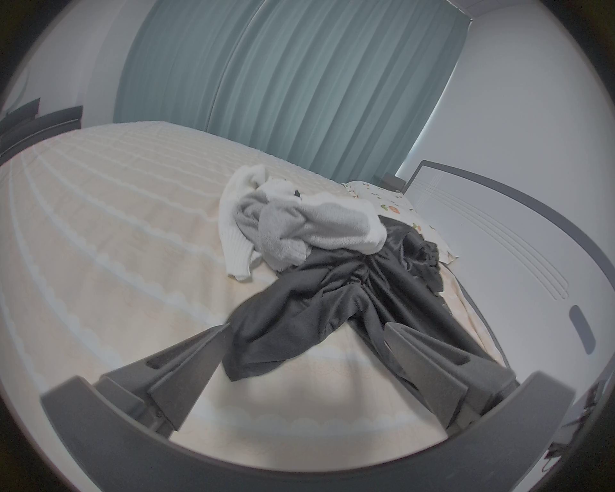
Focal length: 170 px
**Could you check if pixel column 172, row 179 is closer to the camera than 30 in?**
Yes

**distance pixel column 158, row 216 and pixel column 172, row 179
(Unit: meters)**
It comes to 0.157 m.

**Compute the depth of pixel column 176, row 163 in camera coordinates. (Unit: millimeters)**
Somewhere near 365 mm.

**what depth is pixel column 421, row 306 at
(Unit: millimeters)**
177 mm from the camera.

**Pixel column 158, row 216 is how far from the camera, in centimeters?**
20.1 cm, roughly.

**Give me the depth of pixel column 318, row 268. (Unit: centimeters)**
Depth: 20.7 cm.

